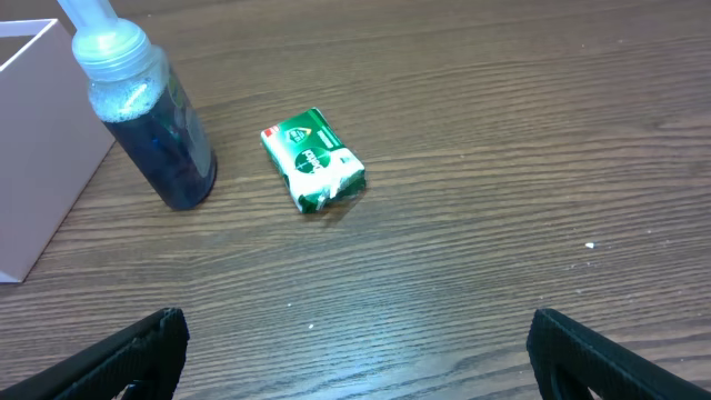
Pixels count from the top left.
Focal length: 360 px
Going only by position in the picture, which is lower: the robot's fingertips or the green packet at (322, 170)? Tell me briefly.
In the picture, the robot's fingertips appear lower than the green packet at (322, 170).

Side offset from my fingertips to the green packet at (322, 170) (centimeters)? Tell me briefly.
2.3 centimetres left, approximately.

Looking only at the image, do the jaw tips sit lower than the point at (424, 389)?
No.

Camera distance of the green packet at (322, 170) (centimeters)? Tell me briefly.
Maybe 26.4 centimetres.

